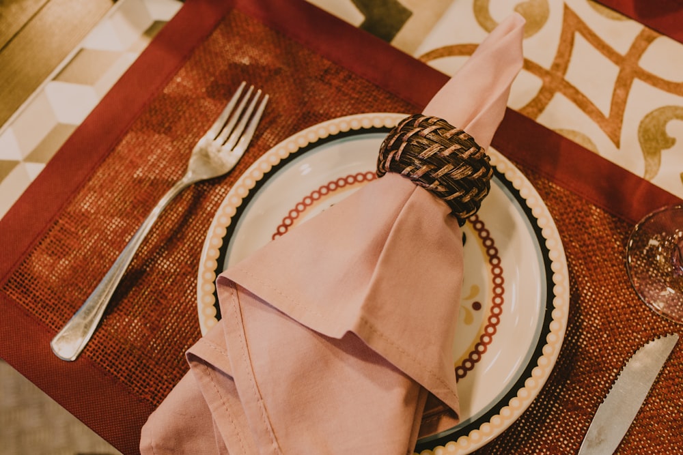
Depth comparison between the woven napkin ring near <438, 162> and the fork handle: which is farther?
1. the woven napkin ring 2. the fork handle

2.

What's the distance between the fork tine near <242, 123> and the silver fork near <199, 168>? Round it.

4 cm.

Is it pixel <144, 70> or pixel <270, 219> that's closer to the camera?
1. pixel <144, 70> 2. pixel <270, 219>

2.

